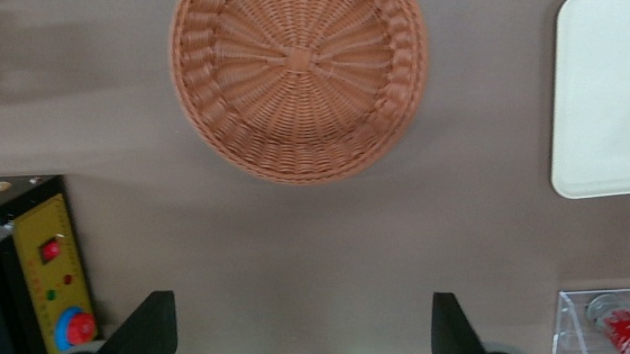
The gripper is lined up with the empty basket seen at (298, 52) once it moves thirty-seven millimetres left and one hundred nineteen millimetres up.
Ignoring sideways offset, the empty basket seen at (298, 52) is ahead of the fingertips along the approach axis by three hundred ninety-eight millimetres.
